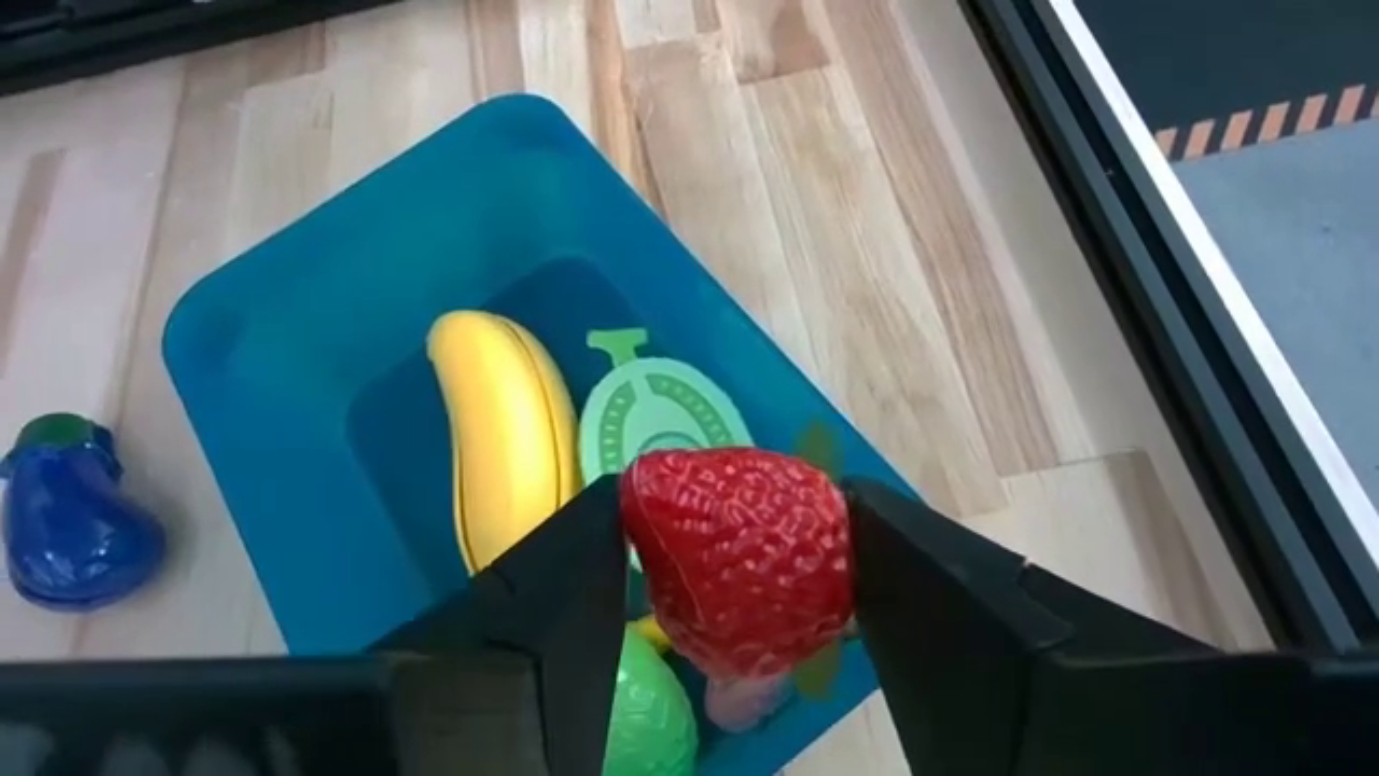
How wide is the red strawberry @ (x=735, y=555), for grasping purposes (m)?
About 0.028 metres across.
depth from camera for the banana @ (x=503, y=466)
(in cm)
That's 19.9 centimetres.
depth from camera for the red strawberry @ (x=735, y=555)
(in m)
Looks like 0.092 metres.
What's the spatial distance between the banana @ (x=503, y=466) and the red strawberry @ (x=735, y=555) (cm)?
It's about 12.2 centimetres.
